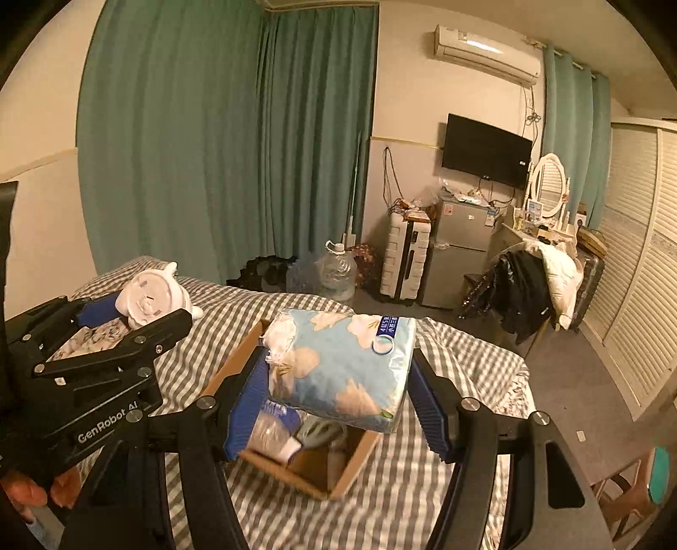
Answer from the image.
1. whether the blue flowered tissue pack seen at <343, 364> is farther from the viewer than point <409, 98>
no
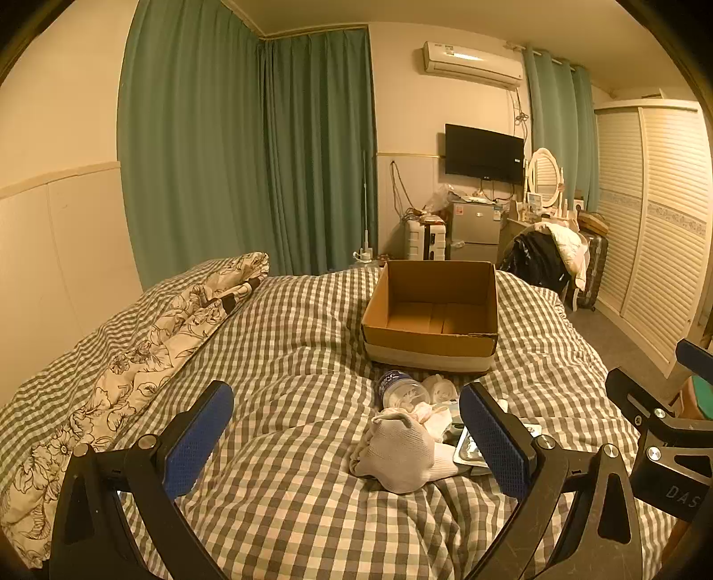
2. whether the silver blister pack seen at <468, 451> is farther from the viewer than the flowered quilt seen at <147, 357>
no
